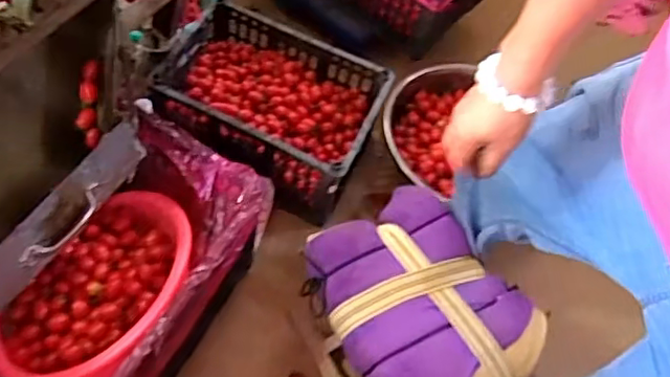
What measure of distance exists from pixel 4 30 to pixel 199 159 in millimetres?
401

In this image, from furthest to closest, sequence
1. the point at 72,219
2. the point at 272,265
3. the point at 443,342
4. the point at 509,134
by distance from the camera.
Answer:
the point at 272,265, the point at 443,342, the point at 72,219, the point at 509,134

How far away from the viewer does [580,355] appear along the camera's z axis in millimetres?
1326

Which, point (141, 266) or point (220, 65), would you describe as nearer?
point (141, 266)

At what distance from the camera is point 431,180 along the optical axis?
1381mm

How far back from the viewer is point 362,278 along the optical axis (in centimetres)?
105.1

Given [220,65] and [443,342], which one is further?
[220,65]

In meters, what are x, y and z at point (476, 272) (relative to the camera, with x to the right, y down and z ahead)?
(0.228, 0.133, 1.091)

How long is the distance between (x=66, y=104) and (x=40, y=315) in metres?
0.342

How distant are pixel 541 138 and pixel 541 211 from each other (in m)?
0.095

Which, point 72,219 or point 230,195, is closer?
point 72,219

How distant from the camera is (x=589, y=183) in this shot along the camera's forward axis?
0.697 metres

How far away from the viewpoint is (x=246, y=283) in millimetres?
1248

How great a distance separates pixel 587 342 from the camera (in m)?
1.330

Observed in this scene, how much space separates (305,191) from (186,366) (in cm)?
39.5

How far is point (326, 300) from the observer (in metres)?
1.045

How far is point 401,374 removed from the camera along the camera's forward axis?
0.989 metres

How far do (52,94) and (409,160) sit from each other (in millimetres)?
763

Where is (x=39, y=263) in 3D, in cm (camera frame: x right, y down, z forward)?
(-39.3, 9.8, 82.0)

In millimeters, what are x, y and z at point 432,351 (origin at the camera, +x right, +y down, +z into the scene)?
(142, 240, 1009)

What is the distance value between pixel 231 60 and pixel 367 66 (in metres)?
0.306

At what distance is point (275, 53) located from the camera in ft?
4.523

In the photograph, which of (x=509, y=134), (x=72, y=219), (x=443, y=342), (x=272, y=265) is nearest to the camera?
(x=509, y=134)
